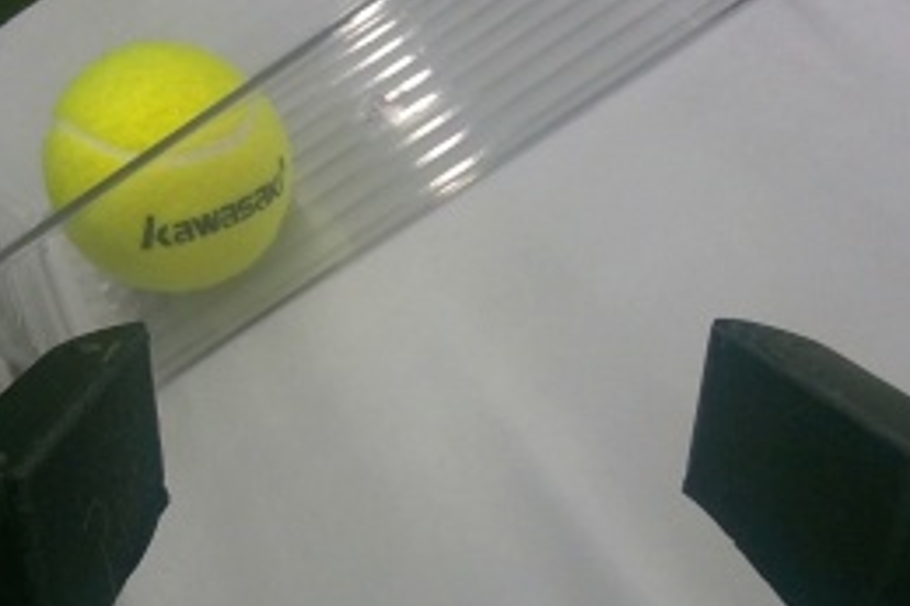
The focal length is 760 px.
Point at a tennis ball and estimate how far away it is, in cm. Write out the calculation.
Pixel: (176, 229)
Edges: (43, 166), (288, 166)
Span in pixels = 288 - 43 = 245 px
Physical span ≈ 6.3 cm
Distance from the camera = focal length · physical span / span in pixels = 760 · 6.3 / 245 = 19.5 cm
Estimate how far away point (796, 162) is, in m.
0.201
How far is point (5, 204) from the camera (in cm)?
26.8
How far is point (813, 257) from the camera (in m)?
0.190
